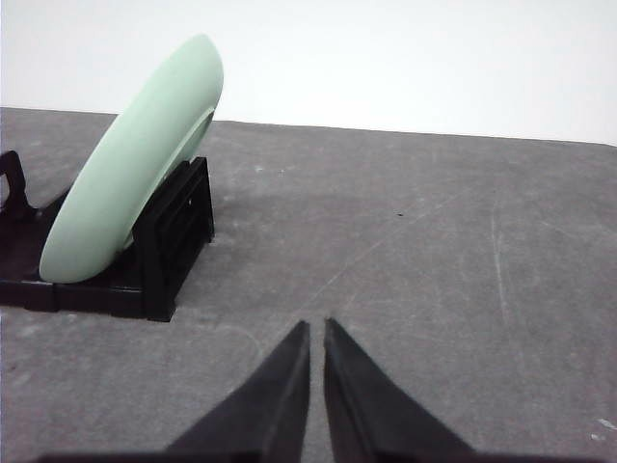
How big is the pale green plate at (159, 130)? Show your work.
Physical size ≈ 17.5 cm
Edges: (48, 281), (216, 52)
Size in pixels = √((216 - 48)² + (281 - 52)²) = 284 px
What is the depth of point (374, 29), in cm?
63.1
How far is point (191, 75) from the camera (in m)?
0.249
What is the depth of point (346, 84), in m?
0.670
